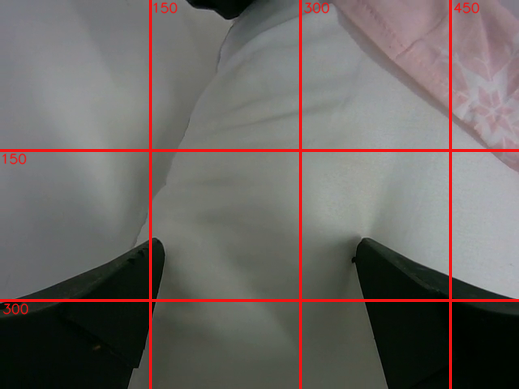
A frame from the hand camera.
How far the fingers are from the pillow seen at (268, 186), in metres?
0.03 m

